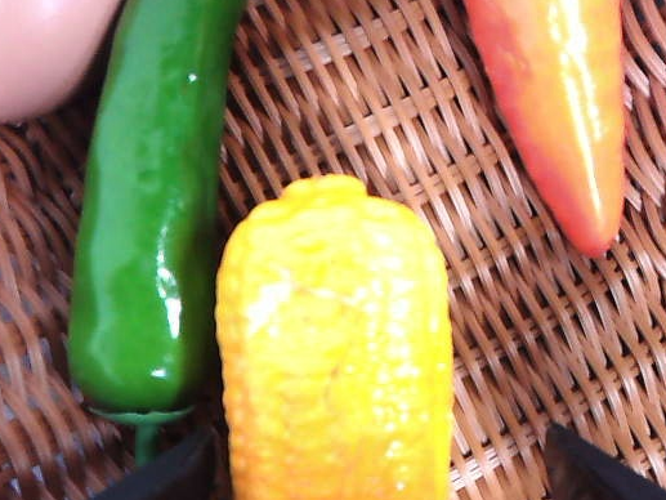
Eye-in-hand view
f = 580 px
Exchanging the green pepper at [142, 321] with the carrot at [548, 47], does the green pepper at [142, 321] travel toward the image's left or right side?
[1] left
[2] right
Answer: 2
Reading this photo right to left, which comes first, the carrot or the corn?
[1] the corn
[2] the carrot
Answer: 2
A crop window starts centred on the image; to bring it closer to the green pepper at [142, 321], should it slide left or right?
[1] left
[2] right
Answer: 1
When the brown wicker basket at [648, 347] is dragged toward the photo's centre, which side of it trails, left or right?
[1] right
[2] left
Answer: 1
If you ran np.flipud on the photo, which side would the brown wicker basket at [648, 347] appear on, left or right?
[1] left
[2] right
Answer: 2
